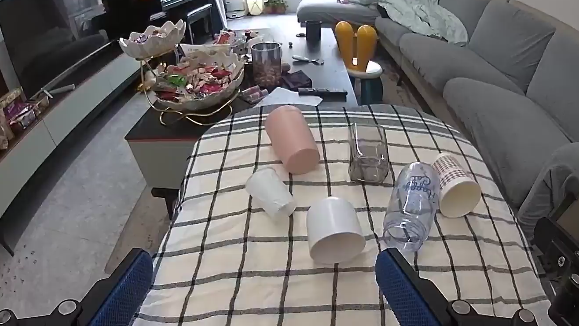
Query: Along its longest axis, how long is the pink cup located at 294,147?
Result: 120mm end to end.
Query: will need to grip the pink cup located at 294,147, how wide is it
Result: Roughly 66mm.
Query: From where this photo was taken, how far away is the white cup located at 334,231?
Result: The depth is 283mm.
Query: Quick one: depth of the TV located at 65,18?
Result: Roughly 1341mm from the viewpoint.
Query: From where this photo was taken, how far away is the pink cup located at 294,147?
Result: Around 407mm.
